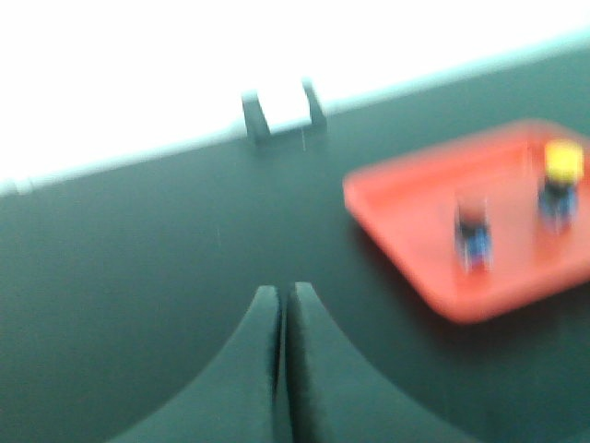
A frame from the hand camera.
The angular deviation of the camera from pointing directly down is 56°.
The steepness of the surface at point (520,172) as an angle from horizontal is 1°.
